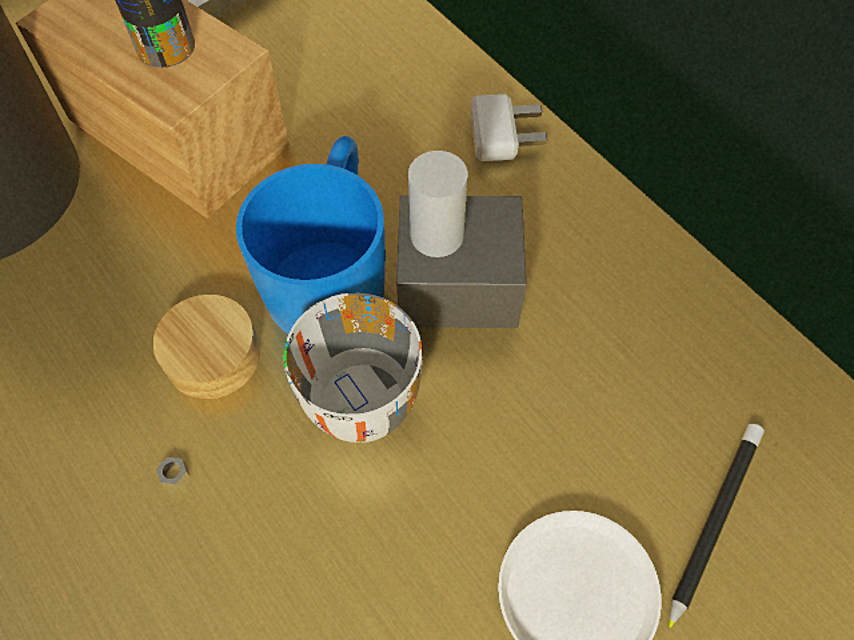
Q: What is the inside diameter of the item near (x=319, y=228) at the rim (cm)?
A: ~6.5 cm
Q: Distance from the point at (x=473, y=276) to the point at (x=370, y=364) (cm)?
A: ~7.2 cm
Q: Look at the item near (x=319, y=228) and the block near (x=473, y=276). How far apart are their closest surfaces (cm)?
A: ~0.6 cm
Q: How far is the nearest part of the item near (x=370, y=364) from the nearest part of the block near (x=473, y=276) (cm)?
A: ~1.7 cm
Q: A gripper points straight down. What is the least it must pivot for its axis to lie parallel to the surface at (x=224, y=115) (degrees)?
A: ~0 degrees
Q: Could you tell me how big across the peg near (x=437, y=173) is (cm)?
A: ~2.7 cm
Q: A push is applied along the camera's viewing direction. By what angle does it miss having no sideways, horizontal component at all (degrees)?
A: ~29 degrees
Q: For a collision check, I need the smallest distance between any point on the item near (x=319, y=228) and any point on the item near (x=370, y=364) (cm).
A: ~0.5 cm
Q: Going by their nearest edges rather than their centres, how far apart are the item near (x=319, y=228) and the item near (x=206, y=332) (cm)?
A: ~1.0 cm
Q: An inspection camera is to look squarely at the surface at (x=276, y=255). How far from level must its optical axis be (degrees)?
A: ~5 degrees
